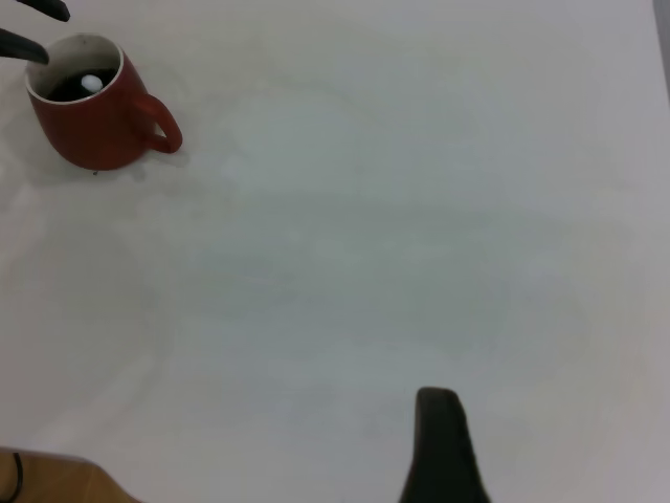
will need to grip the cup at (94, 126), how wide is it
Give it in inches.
Approximately 3.9 in

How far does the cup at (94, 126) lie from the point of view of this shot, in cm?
Approximately 53.0 cm

